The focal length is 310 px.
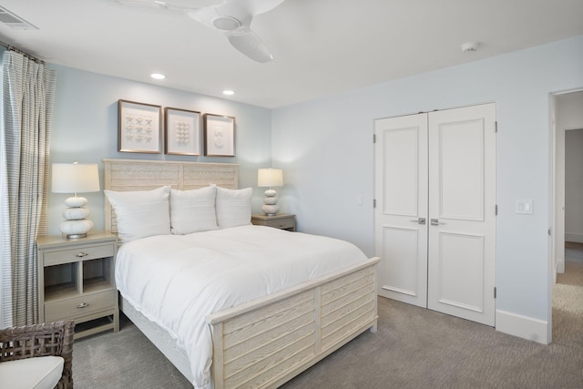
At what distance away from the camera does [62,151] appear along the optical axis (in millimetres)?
3070

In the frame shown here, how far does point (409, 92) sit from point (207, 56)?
2.13 metres

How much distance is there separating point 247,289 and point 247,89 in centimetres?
276

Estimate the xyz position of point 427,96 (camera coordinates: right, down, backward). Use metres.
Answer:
(1.43, -1.03, -3.28)

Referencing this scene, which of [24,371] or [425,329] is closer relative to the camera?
[24,371]

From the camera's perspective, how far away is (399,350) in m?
2.52

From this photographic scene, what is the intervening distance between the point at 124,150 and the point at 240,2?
247cm

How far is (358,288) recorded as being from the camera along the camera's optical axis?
262 centimetres

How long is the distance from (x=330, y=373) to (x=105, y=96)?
343cm

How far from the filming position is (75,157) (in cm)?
315

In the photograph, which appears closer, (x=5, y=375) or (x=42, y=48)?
(x=5, y=375)

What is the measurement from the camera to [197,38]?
2477 millimetres

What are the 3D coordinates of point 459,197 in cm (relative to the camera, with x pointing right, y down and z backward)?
(166, 3, -310)

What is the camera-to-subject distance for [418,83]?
3.34 metres

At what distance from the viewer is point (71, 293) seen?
2721mm

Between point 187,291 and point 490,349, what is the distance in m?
2.42

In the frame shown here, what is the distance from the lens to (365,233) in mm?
3855

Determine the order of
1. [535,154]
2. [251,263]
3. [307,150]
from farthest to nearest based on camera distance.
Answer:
[307,150] → [535,154] → [251,263]

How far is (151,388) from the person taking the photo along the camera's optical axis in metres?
2.06

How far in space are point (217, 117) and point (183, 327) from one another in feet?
10.1

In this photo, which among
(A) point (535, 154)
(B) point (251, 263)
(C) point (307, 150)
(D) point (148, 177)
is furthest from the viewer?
(C) point (307, 150)

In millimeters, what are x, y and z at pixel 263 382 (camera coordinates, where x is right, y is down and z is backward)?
(-172, 1159, -1934)

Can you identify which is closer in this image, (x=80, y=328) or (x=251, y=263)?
(x=251, y=263)
